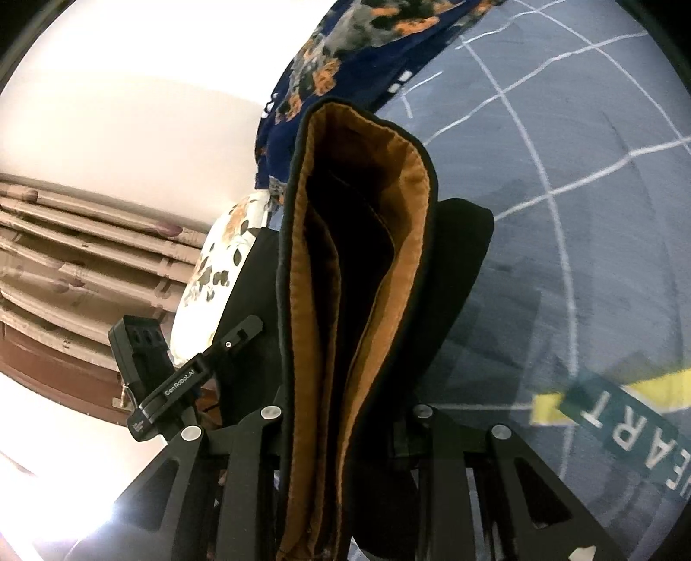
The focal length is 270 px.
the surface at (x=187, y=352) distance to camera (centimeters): 75.7
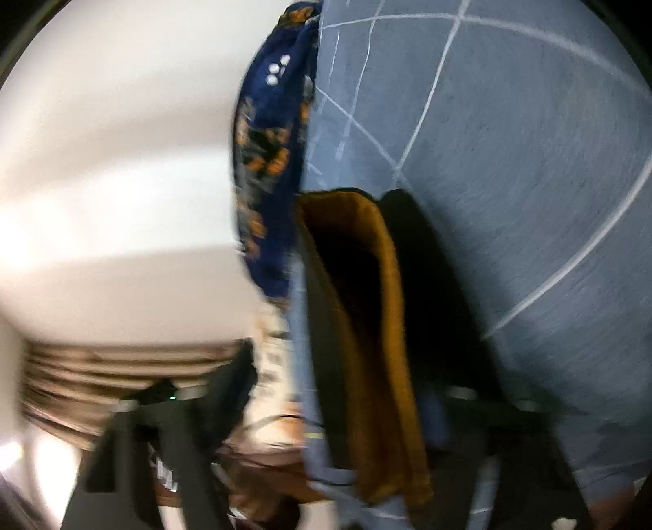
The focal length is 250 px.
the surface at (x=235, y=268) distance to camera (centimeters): 89.8
